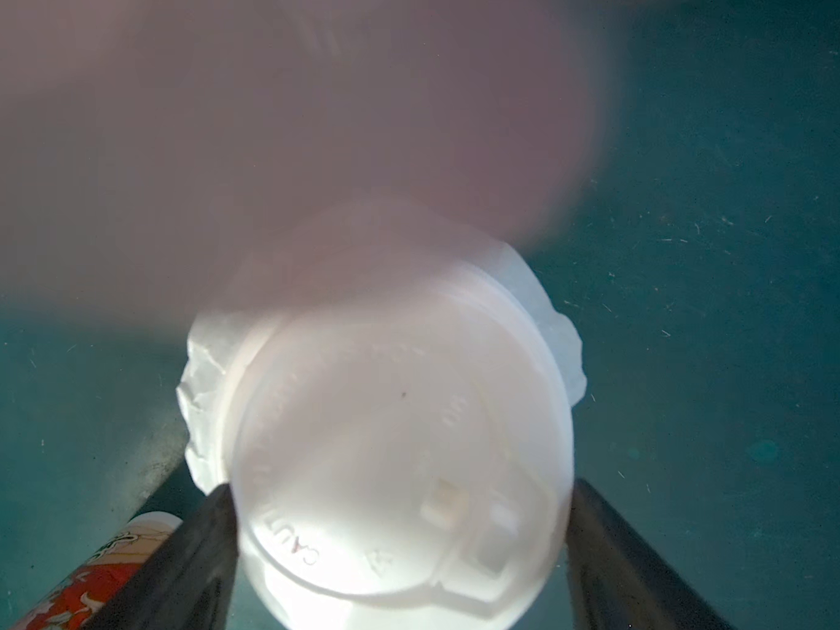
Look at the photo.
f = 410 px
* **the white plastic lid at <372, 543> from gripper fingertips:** 1.7 cm
